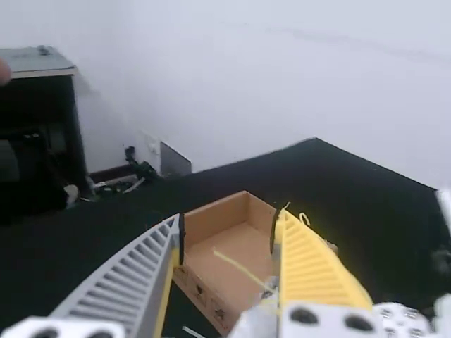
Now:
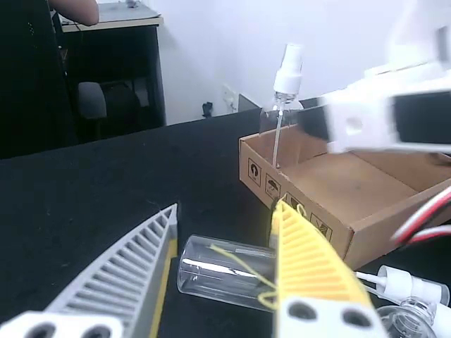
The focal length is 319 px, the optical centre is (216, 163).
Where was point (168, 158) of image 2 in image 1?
[88, 241]
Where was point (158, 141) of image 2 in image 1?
[76, 222]
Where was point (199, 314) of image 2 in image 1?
out of view
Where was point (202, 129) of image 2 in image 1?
[121, 203]
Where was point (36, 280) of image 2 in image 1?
out of view
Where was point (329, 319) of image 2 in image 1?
on the gripper
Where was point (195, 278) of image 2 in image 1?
out of view
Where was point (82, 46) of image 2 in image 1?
out of view
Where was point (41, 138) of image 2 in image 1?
out of view
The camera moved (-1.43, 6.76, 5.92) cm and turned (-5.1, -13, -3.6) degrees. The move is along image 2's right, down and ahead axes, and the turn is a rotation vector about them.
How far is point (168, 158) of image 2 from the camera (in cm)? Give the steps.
Match in image 1: (88, 241)
Lens distortion: small
Without the rotation = (88, 241) rotated by (5.1, 13, 3.6) degrees = (164, 202)
Disparity in y = 202 - 158 = 44 px
Pixels from centre = 202 - 163 = 39 px
Depth = (focal length * move down - pixels from centre * move ahead) / disparity = (319 * 6.76 - 39 * 5.92) / 44 = (2156.44 - 230.88) / 44 = 1925.56 / 44 = 43.8 cm
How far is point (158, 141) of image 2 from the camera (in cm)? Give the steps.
Match in image 1: (76, 222)
Lens distortion: small
Without the rotation = (76, 222) rotated by (5.1, 13, 3.6) degrees = (155, 184)
Disparity in y = 184 - 141 = 43 px
Pixels from centre = 184 - 163 = 21 px
Depth = (focal length * move down - pixels from centre * move ahead) / disparity = (319 * 6.76 - 21 * 5.92) / 43 = (2156.44 - 124.32) / 43 = 2032.12 / 43 = 47.3 cm
